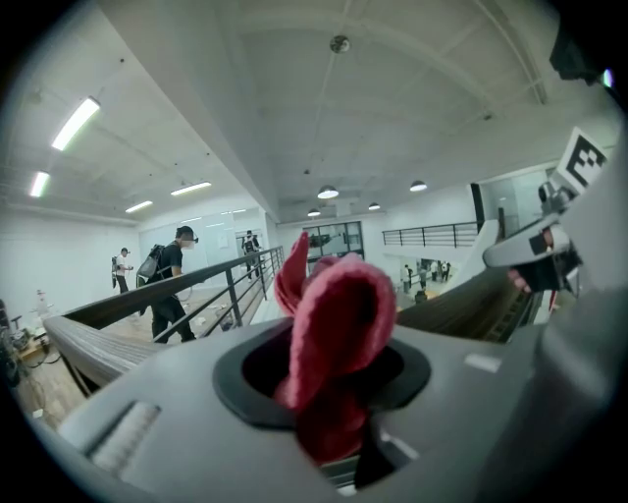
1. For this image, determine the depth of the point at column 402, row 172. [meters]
5.30 metres
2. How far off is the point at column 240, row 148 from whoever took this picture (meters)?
1.52 metres
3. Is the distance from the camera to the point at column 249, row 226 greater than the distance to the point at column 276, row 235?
No
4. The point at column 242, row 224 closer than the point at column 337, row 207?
Yes
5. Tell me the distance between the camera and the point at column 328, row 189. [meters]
3.43 metres
